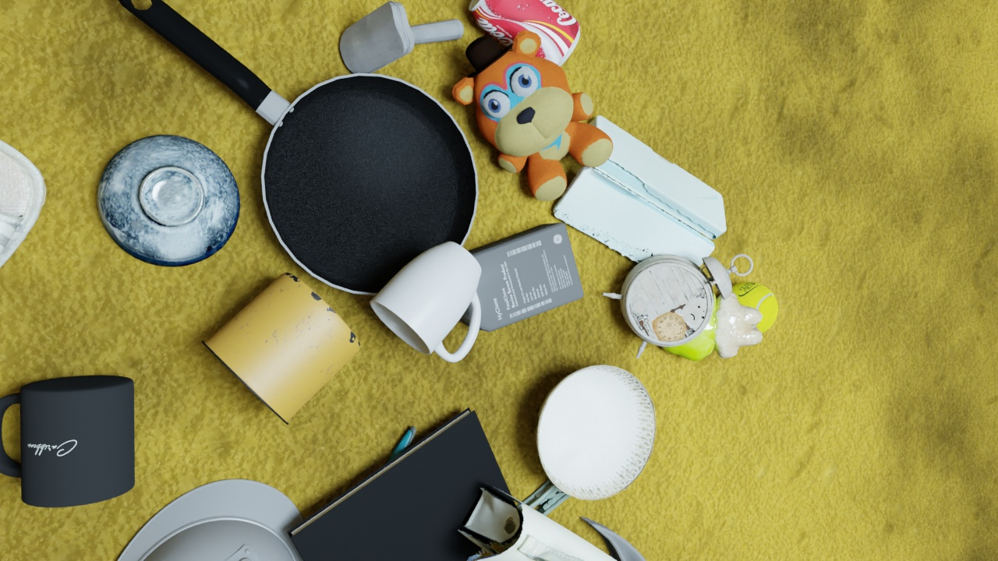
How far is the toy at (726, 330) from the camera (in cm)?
83.0
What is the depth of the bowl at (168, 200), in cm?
59.9
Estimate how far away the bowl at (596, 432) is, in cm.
77.4
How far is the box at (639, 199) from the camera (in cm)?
81.3
